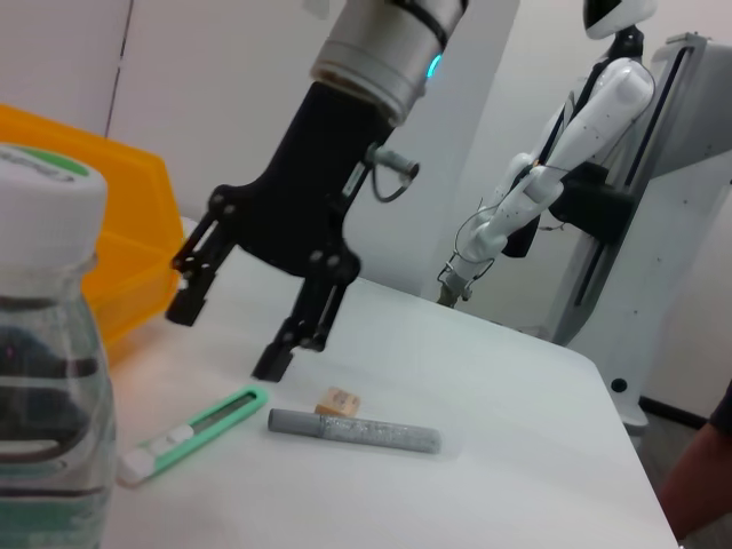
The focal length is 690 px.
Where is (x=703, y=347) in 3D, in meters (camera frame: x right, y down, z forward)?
(1.407, 0.282, 2.869)

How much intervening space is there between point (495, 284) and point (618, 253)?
0.877m

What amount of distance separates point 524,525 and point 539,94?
2450mm

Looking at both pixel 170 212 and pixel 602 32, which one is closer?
pixel 170 212

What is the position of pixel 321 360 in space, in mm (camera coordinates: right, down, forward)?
(-28, 64, 535)

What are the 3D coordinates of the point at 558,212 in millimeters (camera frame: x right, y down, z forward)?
(552, -182, 1929)

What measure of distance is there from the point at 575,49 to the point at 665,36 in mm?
318

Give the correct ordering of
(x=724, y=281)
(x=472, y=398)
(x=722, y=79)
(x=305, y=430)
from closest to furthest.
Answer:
1. (x=305, y=430)
2. (x=472, y=398)
3. (x=722, y=79)
4. (x=724, y=281)

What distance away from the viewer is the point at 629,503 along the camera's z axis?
1.531 feet

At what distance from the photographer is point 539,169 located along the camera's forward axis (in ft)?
5.918

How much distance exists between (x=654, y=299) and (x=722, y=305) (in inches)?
42.09

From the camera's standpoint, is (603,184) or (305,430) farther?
(603,184)

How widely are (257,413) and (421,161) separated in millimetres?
423

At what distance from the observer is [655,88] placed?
6.190 feet

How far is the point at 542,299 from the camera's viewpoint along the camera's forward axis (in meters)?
2.759

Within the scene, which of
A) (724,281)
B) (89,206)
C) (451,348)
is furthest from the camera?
(724,281)

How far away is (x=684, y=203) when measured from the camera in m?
1.861

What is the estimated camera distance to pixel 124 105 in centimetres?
80.1

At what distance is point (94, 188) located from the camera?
0.167 m

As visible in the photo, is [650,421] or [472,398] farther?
[650,421]

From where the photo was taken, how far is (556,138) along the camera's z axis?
2.004 metres

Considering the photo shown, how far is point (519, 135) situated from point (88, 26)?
218.0 cm

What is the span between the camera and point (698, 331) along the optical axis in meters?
2.854
